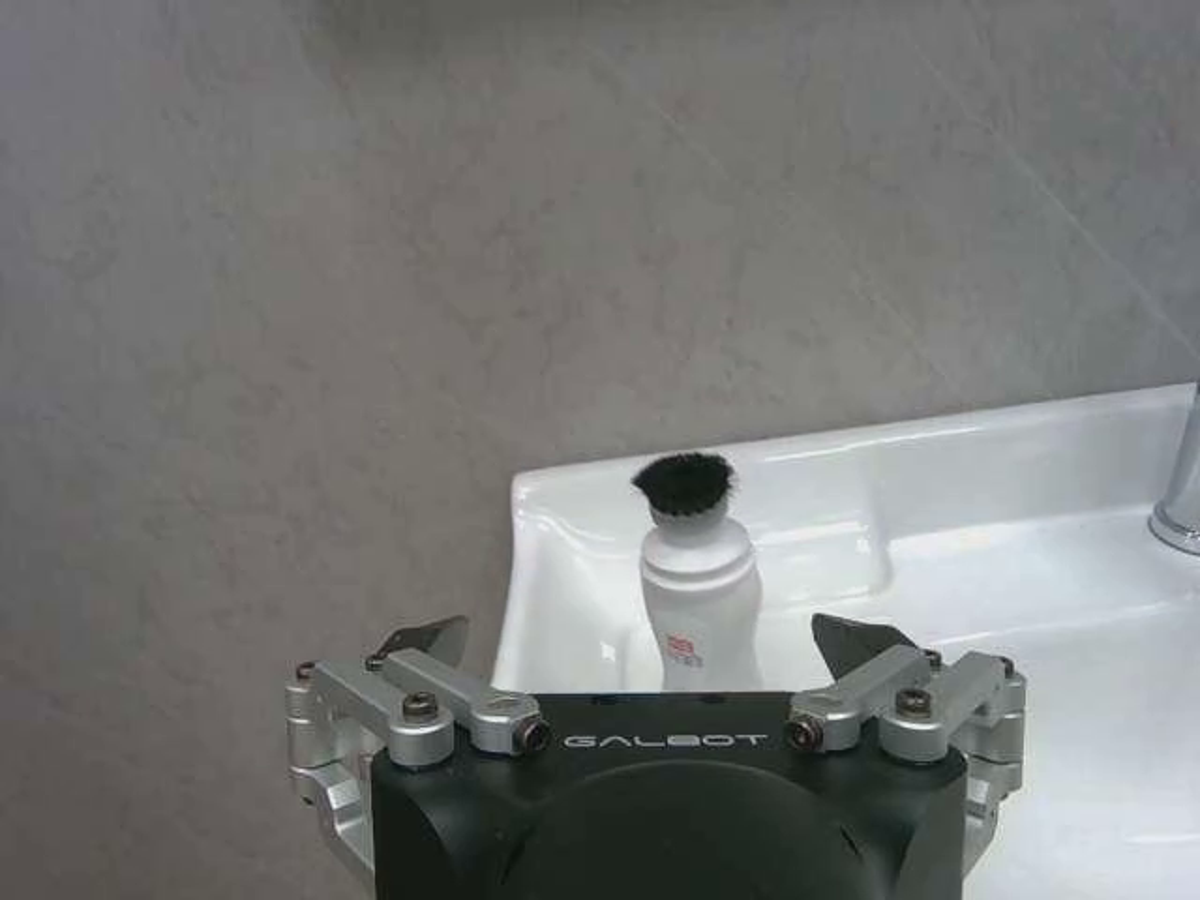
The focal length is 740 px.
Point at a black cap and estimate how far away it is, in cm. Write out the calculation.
Location: (685, 482)
Edge pixels: (641, 491), (732, 478)
Apparent span = √((732 - 641)² + (491 - 478)²) = 92 px
Real span ≈ 3.0 cm
Distance from the camera = focal length · real span / apparent span = 740 · 3.0 / 92 = 24.1 cm
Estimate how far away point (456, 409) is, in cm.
44.9
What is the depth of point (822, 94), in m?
0.384
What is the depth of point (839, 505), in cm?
43.6
